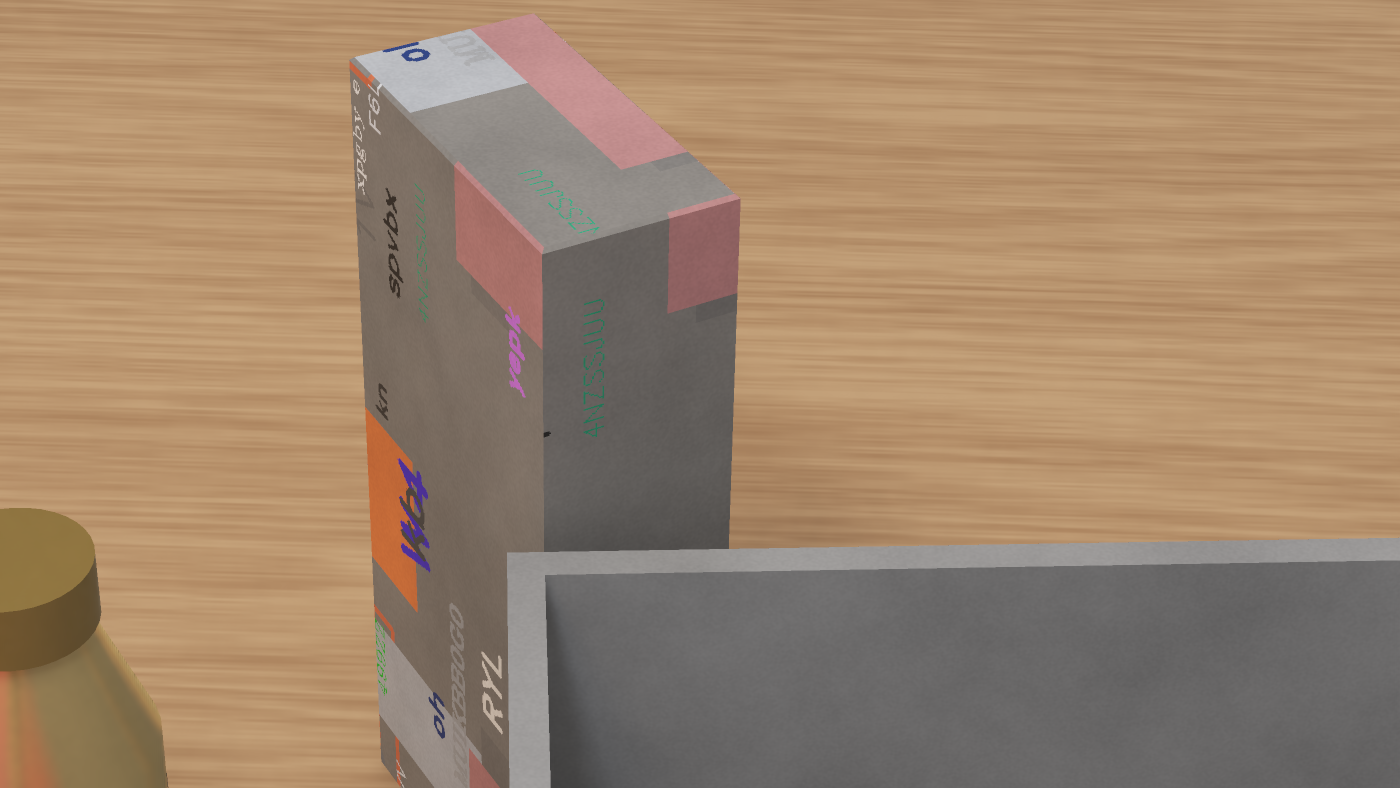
The spot at pixel (1149,327) closer than the box at (524,358)?
No.
Can you measure the box at (524,358) to the spot at pixel (415,656)? (Unit: mm)
Roughly 120 mm.
Find the distance between the spot at pixel (382,477) and the camera. (Unit: mm)
The spot at pixel (382,477) sits about 664 mm away.
quick check: the spot at pixel (561,759) or the spot at pixel (129,563) closer to cam?
Closer: the spot at pixel (561,759)
What's the distance from my viewpoint to the spot at pixel (524,757)? (Unit: mm)
Its depth is about 539 mm.
Which is nearest the camera out of the spot at pixel (279,397) and the spot at pixel (415,656)?
The spot at pixel (415,656) is in front.
